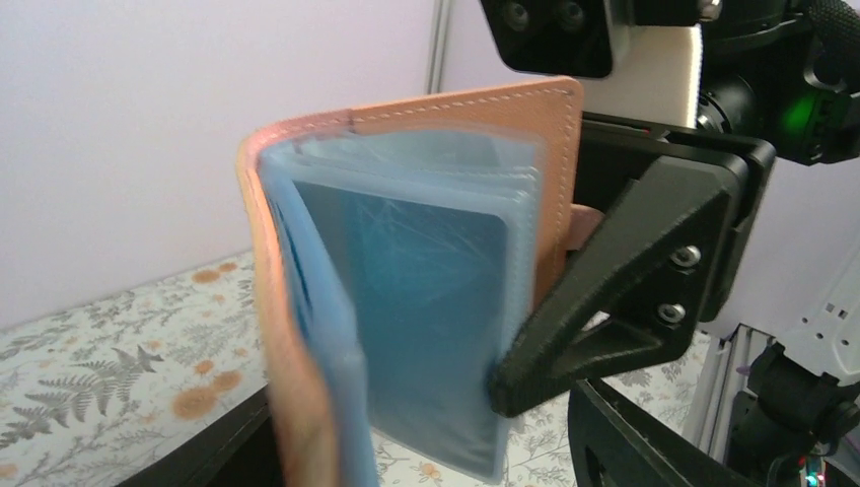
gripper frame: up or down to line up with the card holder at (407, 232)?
Move the gripper up.
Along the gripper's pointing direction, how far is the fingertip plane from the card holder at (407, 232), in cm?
Close to 1.2 cm.
